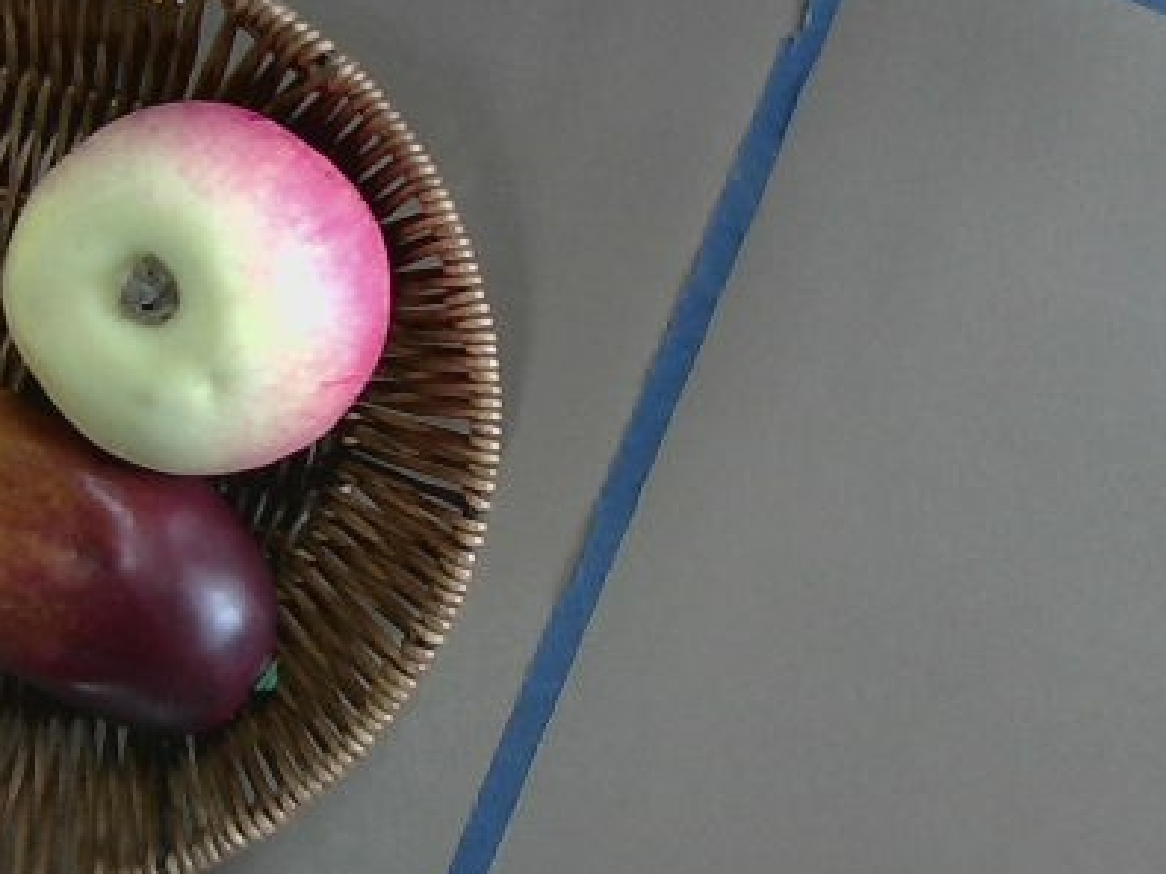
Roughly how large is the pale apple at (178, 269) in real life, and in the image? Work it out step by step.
Actual span ≈ 7.8 cm
Edge pixels: (66, 157), (331, 423)
Apparent span = √((331 - 66)² + (423 - 157)²) = 375 px
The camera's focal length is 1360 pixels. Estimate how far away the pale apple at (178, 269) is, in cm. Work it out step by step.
Distance from the camera = focal length × actual span / apparent span = 1360 × 7.8 / 375 = 28.3 cm
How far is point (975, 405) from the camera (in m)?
0.36
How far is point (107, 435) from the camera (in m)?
0.28
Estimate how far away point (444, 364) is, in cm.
32.5
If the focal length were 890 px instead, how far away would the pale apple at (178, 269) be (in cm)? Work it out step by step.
Distance from the camera = focal length × actual span / apparent span = 890 × 7.8 / 375 = 18.5 cm
